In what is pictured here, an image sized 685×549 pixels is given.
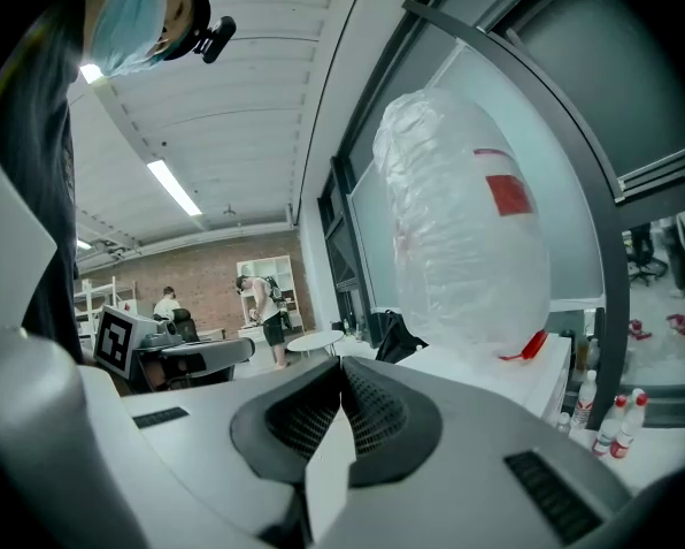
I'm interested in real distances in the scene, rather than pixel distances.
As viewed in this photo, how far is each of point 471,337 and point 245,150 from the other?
9.141 ft

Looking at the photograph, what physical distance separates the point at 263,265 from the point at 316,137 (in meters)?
2.70

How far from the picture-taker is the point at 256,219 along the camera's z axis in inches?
143.01

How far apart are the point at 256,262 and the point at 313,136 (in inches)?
107.41

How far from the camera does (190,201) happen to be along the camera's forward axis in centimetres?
193.8

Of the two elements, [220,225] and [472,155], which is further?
[220,225]

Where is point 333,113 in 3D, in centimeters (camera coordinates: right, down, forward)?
(-8.1, -163.1, 137.2)

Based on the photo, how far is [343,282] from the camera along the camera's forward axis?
8.183ft

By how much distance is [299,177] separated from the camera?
246.2 centimetres

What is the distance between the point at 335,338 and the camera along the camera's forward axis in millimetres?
1452

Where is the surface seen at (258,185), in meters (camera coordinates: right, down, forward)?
(-1.460, -1.529, 2.622)

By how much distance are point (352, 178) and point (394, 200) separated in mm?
1952

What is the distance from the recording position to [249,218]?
355.0 centimetres

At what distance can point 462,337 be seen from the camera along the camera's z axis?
0.20m

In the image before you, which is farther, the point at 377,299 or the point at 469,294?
the point at 377,299

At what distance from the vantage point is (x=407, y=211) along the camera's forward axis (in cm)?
28.0

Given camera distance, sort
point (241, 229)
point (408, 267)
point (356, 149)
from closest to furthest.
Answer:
1. point (408, 267)
2. point (356, 149)
3. point (241, 229)

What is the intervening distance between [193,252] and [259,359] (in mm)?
2767

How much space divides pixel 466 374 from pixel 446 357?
79 millimetres

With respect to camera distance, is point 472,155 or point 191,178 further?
point 191,178

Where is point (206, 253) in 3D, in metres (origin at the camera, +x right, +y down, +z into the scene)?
(-3.031, -0.447, 3.258)

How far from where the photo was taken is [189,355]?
0.14 m

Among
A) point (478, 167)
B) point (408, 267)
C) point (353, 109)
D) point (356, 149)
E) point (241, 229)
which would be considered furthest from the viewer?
point (241, 229)
